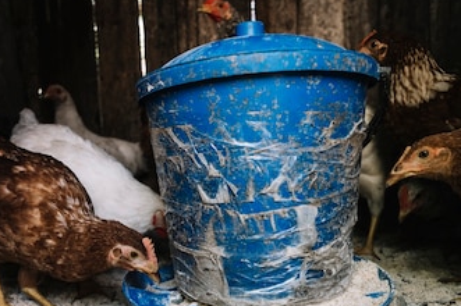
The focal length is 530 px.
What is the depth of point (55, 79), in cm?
149.6
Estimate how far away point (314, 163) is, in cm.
64.5
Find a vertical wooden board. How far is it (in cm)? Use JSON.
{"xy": [117, 50], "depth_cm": 147.5}
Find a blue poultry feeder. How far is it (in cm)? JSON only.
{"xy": [259, 166], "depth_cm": 63.5}
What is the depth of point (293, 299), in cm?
69.1
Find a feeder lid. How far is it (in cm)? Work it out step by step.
Location: (256, 60)
Opposite edges: (139, 79), (371, 57)
Span in the image = √((371 - 139)² + (79 - 57)²) = 233 px
True span ≈ 26.7 cm
Depth = focal length · true span / span in the image = 530 · 26.7 / 233 = 60.7 cm
